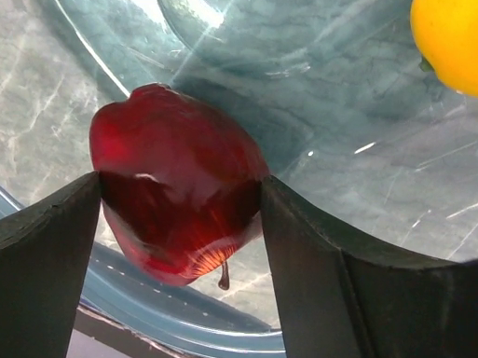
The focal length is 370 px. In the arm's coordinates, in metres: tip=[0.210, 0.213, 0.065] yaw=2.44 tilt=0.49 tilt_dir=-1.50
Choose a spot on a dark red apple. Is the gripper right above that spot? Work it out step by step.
Dark red apple: at (176, 172)
Where the gripper would land: (178, 182)
Gap right in the picture: about 0.003 m
Gap up in the picture: about 0.012 m
Picture right, in the arm's axes = (cos(yaw), sin(yaw)) = (cos(2.44), sin(2.44)) = (-0.764, 0.645)
Picture up, in the arm's axes = (-sin(yaw), cos(yaw)) = (-0.645, -0.764)
Move = gap right * picture right + gap up * picture up = 0.003 * (-0.764, 0.645) + 0.012 * (-0.645, -0.764) = (-0.010, -0.007) m
New position = tip + move = (0.210, 0.213) + (-0.010, -0.007) = (0.200, 0.206) m
Distance to move = sqrt((-0.010)^2 + (-0.007)^2) = 0.012 m
Lined up (within 0.02 m)? 0.012 < 0.02, so yes
